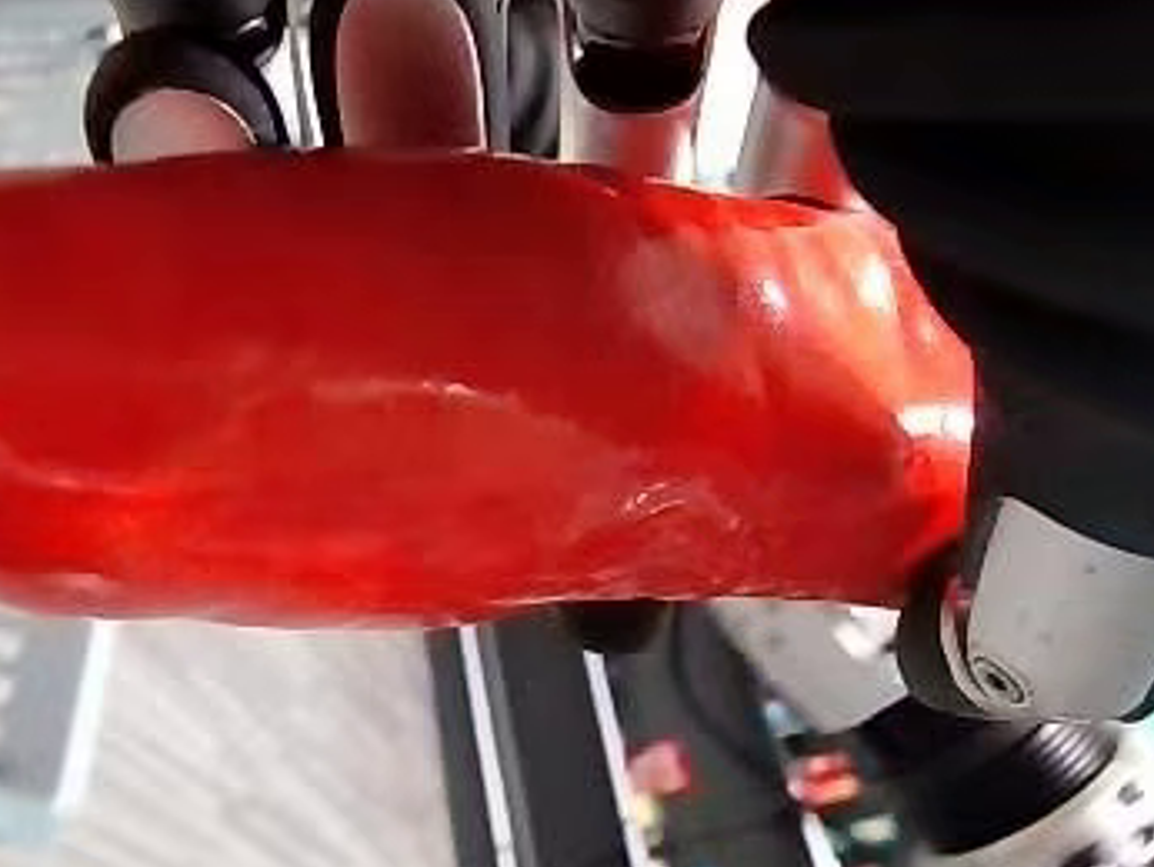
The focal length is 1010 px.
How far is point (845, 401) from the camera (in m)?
0.111
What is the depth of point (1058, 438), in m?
0.078
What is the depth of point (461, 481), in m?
0.097
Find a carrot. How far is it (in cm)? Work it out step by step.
Position in the image: (198, 385)
Endpoints: (218, 161), (218, 618)
Apparent size = 618 - 161 = 457 px
True size ≈ 4.2 cm
Depth = focal length * true size / apparent size = 1010 * 4.2 / 457 = 9.3 cm
